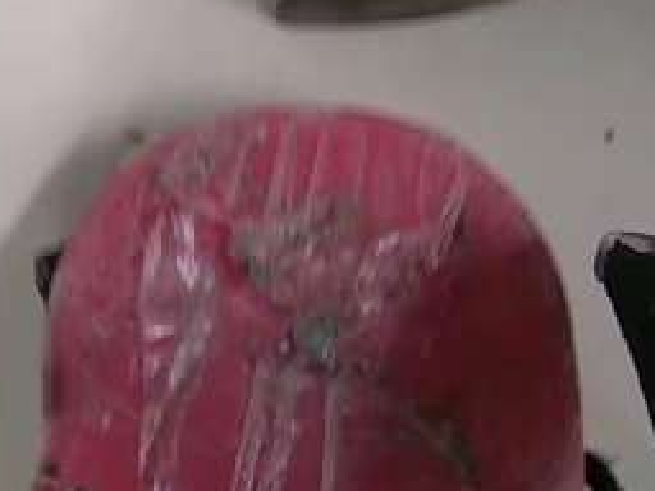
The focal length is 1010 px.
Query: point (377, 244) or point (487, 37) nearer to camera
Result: point (377, 244)
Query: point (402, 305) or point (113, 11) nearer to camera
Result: point (402, 305)
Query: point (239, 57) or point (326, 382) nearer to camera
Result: point (326, 382)
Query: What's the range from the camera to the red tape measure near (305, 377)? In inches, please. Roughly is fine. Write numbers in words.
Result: four inches
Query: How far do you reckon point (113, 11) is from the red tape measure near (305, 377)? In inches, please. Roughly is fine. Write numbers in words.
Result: two inches
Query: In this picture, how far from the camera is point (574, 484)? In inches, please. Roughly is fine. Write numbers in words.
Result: four inches
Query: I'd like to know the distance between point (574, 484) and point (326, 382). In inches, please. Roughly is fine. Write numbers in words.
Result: one inch
